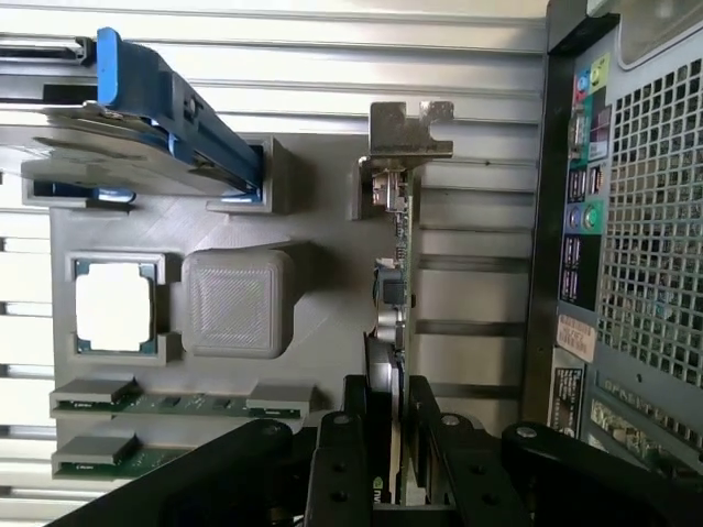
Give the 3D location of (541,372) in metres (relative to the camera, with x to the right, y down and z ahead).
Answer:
(0.109, 0.062, 0.246)

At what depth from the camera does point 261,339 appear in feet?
0.38

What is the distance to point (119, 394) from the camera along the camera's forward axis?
0.802 feet

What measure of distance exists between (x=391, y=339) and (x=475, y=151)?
15.1 cm

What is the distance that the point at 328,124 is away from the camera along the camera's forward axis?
25.6 cm

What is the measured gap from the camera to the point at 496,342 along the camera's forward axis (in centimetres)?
26.2

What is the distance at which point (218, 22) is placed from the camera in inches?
9.94

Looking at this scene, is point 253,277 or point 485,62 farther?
point 485,62

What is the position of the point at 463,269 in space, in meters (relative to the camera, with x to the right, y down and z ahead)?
(0.067, 0.003, 0.260)

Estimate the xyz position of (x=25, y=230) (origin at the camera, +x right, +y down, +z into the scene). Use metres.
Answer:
(-0.199, -0.020, 0.262)

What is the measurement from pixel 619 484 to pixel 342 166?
0.20 m

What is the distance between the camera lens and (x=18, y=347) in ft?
0.88

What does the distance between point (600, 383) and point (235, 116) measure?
0.25 meters

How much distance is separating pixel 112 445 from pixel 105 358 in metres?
0.05

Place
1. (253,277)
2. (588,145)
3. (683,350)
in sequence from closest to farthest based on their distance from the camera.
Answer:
(253,277) < (683,350) < (588,145)

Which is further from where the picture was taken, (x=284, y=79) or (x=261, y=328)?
(x=284, y=79)

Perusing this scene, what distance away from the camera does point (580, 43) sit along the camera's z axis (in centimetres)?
21.7

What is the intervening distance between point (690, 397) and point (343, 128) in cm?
20.6

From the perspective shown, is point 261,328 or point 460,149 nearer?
point 261,328

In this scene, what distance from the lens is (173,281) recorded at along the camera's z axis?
25.2 centimetres

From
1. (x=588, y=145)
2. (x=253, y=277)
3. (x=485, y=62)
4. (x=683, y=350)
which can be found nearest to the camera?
(x=253, y=277)

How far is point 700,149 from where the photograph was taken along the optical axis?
0.474 ft

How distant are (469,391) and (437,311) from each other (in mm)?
53
